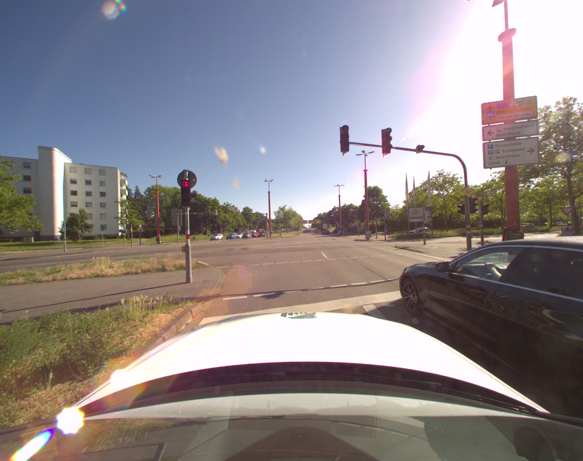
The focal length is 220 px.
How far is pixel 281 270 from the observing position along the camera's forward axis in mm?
8849

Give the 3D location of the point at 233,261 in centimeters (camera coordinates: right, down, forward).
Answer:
(-328, 169, 1155)

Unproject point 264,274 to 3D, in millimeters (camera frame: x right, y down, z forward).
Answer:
(-1153, 1627, 8019)

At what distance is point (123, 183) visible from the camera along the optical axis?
2380 inches

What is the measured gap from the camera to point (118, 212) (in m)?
58.5

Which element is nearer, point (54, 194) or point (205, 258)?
point (205, 258)

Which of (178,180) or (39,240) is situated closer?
(178,180)

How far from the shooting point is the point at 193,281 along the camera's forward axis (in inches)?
273

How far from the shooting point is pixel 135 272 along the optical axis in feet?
29.2

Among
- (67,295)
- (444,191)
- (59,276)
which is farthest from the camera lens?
(444,191)

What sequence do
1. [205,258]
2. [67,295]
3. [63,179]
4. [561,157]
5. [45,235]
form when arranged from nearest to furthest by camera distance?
[67,295], [205,258], [561,157], [45,235], [63,179]

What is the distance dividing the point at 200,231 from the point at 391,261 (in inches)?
2580

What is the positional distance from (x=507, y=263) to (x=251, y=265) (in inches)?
363

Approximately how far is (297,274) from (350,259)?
179 inches

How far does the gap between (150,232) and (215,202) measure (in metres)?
18.8

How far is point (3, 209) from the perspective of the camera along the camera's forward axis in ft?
119

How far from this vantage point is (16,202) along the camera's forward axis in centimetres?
3458

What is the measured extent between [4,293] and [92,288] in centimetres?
227

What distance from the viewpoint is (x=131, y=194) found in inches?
3119

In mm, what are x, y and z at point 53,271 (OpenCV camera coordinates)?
(-9172, 1588, 8274)

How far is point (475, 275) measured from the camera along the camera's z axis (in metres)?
2.92

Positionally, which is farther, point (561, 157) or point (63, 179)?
point (63, 179)

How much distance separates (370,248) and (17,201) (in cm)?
5332
